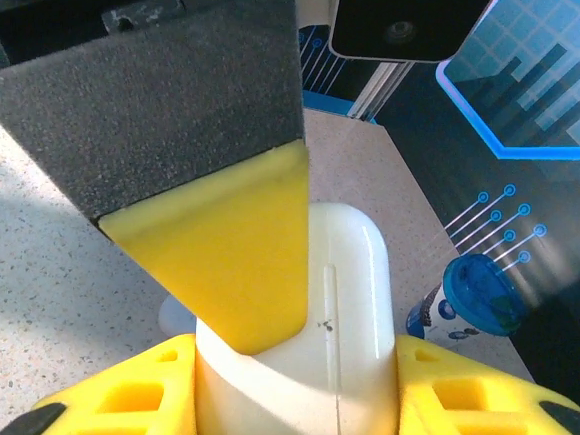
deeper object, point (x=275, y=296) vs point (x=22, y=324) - point (x=22, y=324)
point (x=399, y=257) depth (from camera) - 22 inches
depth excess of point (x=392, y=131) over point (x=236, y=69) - 29 inches
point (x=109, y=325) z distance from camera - 13 inches
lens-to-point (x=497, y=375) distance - 3 inches
